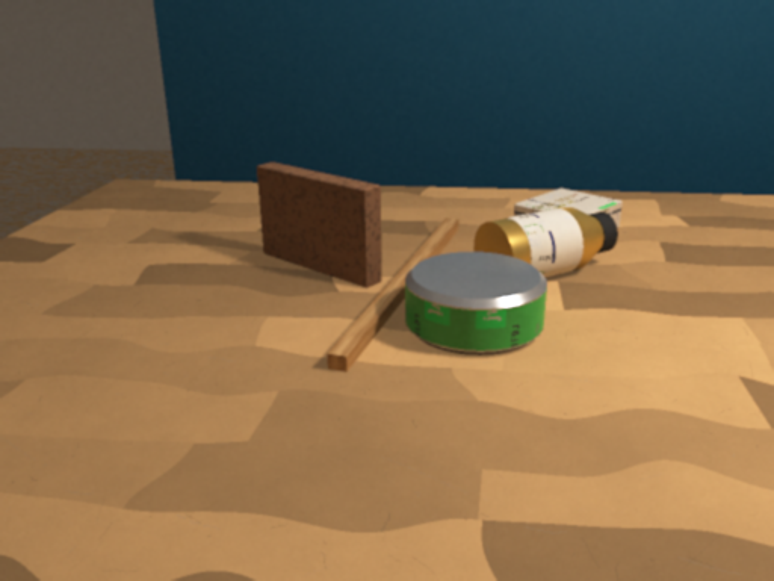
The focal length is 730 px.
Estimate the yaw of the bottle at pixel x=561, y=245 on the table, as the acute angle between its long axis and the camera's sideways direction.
28°
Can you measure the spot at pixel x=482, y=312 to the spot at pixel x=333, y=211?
15.4cm
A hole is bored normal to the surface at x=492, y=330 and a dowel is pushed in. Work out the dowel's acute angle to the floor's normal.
90°
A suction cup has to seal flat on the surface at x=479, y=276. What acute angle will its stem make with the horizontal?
90°
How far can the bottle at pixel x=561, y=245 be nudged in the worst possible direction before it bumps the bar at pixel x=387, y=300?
3.6cm
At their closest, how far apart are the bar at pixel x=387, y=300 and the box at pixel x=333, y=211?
1.3cm
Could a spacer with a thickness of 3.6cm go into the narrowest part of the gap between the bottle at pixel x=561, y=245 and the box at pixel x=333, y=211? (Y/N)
Y
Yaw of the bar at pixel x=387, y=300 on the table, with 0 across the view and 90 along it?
71°
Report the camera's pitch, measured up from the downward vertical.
67°
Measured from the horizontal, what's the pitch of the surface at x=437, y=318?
90°
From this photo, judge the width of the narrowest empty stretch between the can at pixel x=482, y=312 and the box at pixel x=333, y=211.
4.9cm
